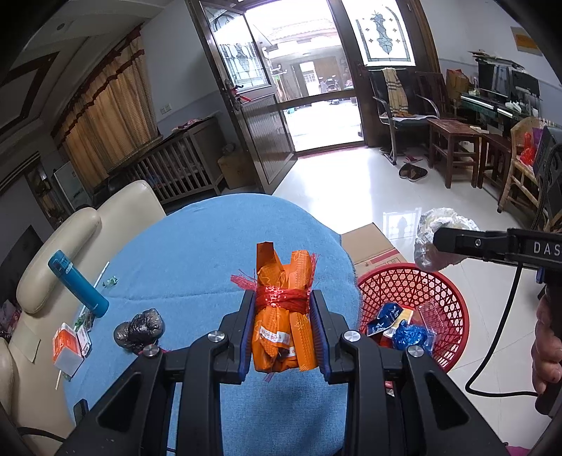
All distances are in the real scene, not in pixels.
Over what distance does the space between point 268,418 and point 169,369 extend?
0.220m

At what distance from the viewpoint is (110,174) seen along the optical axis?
6.570 ft

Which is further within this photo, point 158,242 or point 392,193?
point 392,193

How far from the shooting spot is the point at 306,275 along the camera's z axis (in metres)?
0.117

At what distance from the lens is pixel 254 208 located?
1.961ft

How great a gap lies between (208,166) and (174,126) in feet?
3.345

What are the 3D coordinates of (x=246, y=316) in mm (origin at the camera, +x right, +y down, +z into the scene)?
(-16, 34, 92)

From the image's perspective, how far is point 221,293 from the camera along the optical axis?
39.0cm

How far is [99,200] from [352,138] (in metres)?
4.240

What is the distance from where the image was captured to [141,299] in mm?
442

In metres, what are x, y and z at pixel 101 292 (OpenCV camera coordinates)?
(-0.606, 0.175, 0.527)

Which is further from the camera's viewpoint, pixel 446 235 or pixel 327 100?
pixel 327 100

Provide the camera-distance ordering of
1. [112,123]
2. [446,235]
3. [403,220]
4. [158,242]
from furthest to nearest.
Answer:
[112,123] > [403,220] > [158,242] > [446,235]

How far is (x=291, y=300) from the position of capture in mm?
106

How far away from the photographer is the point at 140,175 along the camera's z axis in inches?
82.19

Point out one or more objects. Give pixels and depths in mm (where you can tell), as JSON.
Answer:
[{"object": "wad", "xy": [427, 249], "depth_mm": 141}, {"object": "blue-covered table", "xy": [197, 252], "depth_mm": 517}, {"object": "black crumpled bag", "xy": [141, 328], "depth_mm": 319}, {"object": "cream sofa", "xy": [70, 238]}, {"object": "blue bottle", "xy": [77, 282]}, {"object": "orange-white carton", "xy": [69, 347]}]

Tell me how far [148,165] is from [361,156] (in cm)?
237.5

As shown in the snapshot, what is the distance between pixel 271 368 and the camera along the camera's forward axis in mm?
86
